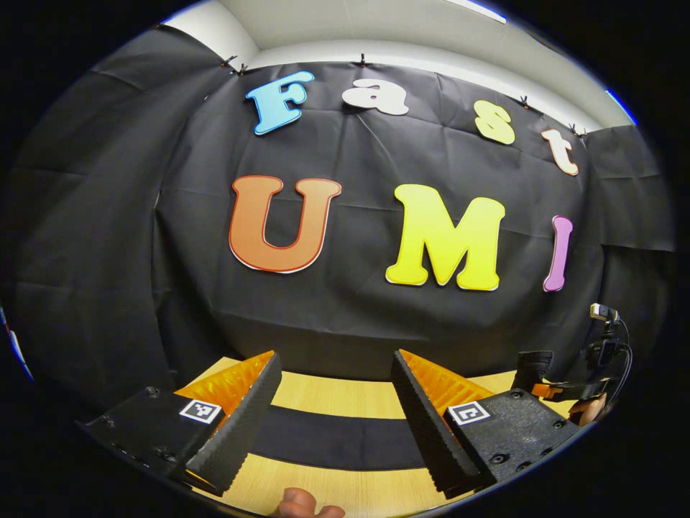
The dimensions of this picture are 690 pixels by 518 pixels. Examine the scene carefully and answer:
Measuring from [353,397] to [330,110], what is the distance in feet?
3.219

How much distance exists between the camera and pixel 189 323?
1.929ft

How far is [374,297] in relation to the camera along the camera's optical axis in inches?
22.51

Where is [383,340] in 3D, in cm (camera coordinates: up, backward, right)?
(-24.5, -56.8, 10.2)

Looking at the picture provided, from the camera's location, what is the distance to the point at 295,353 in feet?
1.920

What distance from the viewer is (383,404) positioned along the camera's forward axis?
0.473 metres

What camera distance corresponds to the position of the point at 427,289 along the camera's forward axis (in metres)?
0.571

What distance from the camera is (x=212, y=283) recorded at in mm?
574

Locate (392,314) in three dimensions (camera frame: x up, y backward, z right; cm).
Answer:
(-16.1, -57.0, 12.2)

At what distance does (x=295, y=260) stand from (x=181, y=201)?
1.414 feet

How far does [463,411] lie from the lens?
0.060 m

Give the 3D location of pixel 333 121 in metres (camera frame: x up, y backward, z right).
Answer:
(0.501, -0.616, -0.037)

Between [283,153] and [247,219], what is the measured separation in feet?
0.840

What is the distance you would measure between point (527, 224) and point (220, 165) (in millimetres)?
1013

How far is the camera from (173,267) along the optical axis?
1.860 feet

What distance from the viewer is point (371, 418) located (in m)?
0.406

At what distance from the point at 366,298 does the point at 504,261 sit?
435 mm

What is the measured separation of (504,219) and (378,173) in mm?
411
